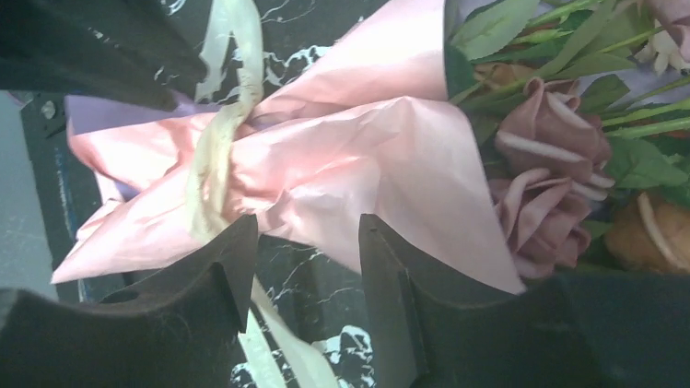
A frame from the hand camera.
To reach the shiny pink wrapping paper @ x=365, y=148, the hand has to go right.
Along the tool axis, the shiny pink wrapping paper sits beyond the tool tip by 4.6 cm.
